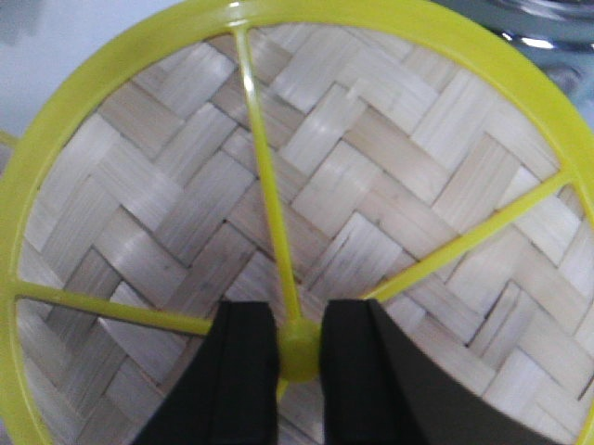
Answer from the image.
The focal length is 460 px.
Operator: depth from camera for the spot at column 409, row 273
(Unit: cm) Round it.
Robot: 14 centimeters
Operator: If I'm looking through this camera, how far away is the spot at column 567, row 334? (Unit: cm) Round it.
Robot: 15 centimeters
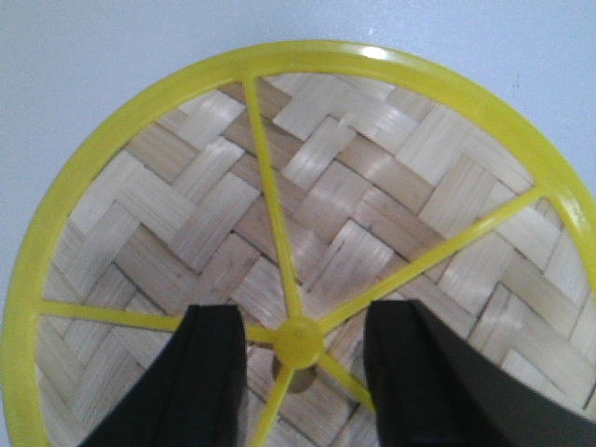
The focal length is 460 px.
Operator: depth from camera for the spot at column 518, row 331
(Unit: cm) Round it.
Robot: 16 centimeters
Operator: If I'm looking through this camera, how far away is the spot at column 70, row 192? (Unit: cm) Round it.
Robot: 17 centimeters
